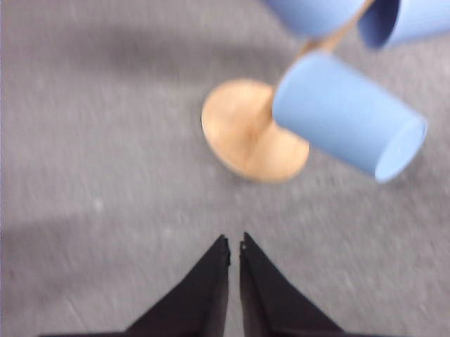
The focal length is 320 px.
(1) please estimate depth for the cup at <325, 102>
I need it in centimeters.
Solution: 25.9 centimeters
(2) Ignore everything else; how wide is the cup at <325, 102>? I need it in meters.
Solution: 0.068 meters
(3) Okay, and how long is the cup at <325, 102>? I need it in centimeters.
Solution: 12.6 centimeters
